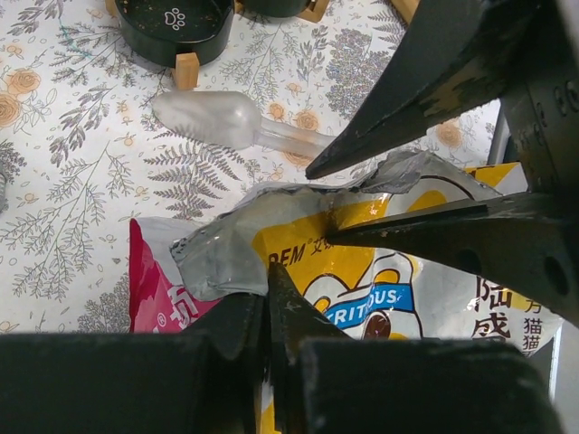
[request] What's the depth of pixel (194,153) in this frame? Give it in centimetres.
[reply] 41.7
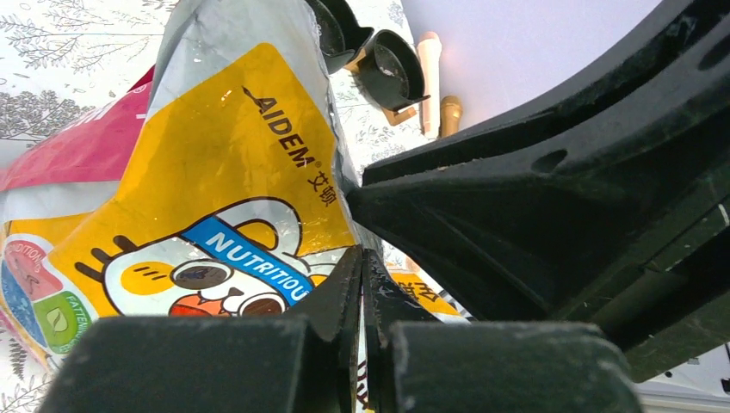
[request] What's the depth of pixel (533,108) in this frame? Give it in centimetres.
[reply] 11.6
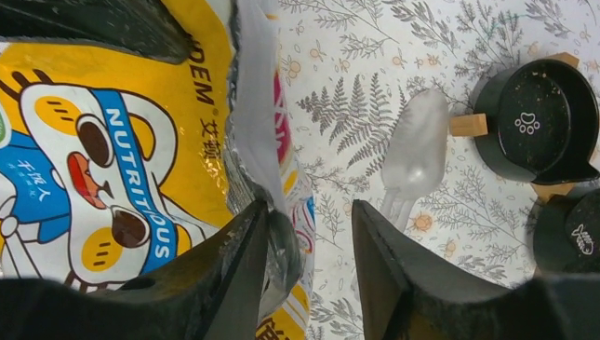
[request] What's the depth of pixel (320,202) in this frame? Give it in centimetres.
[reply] 40.5
